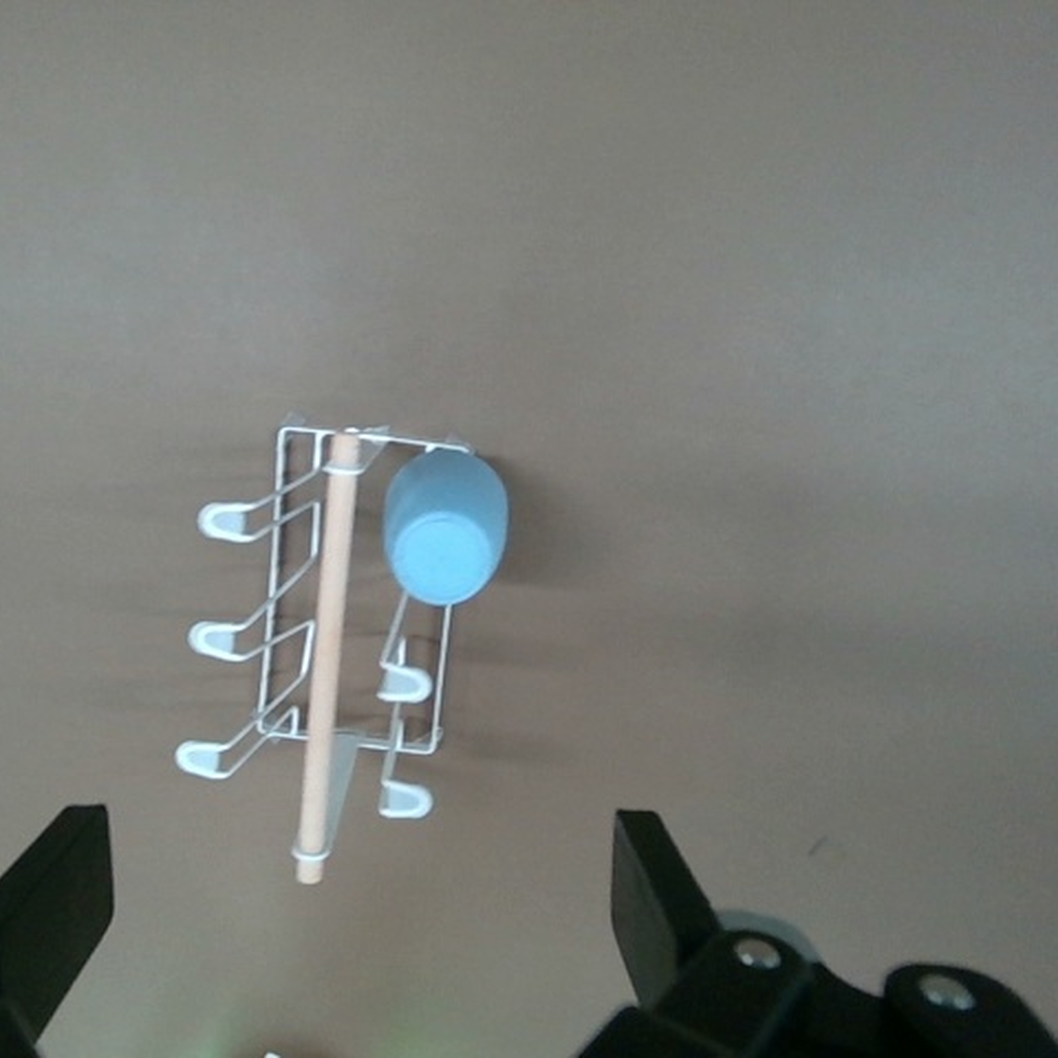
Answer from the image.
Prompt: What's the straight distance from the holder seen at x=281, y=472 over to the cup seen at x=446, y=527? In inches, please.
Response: About 7.9 in, straight-line.

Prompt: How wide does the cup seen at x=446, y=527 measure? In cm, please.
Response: Maybe 6.7 cm.

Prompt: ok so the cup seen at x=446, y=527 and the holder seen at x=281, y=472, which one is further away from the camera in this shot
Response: The holder is deeper.

